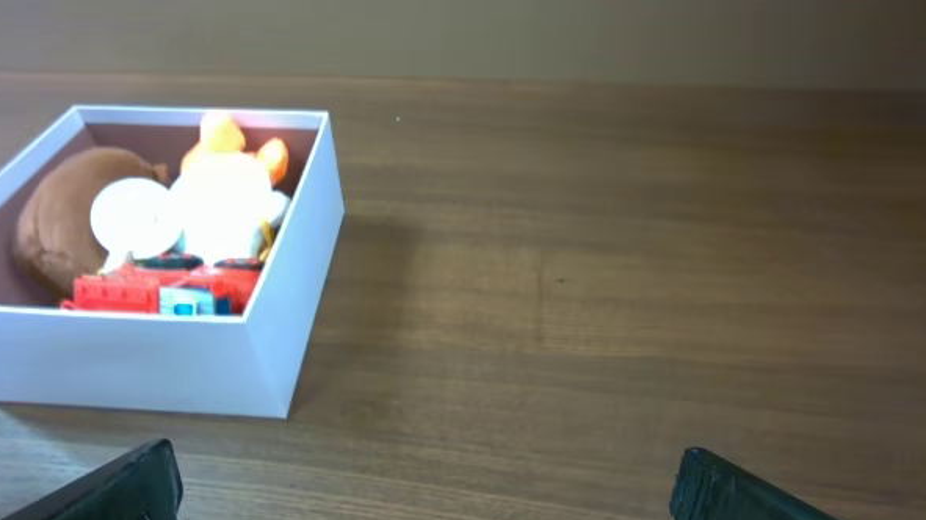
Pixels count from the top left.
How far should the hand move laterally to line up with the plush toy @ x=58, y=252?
0.226 meters left
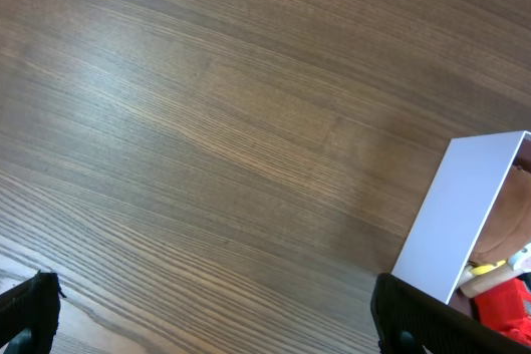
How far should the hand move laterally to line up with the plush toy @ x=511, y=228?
0.278 meters right
